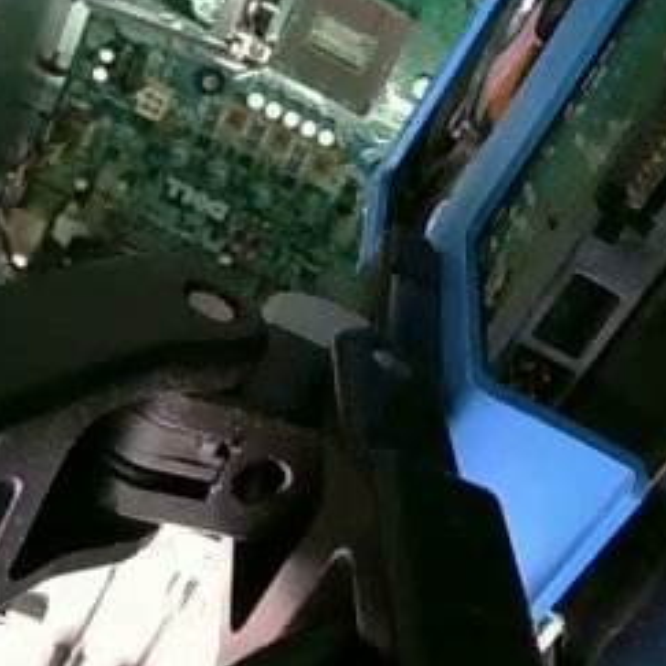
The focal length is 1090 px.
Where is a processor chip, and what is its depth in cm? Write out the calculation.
Location: (346, 37)
Endpoints: (292, 18), (392, 68)
Apparent size = sqrt((392 - 292)^2 + (68 - 18)^2) = 112 px
Actual size: about 4.1 cm
Distance from the camera = focal length * actual size / apparent size = 1090 * 4.1 / 112 = 39.9 cm
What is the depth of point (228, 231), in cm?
44.1
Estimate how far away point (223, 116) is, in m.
0.415
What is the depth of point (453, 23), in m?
0.396
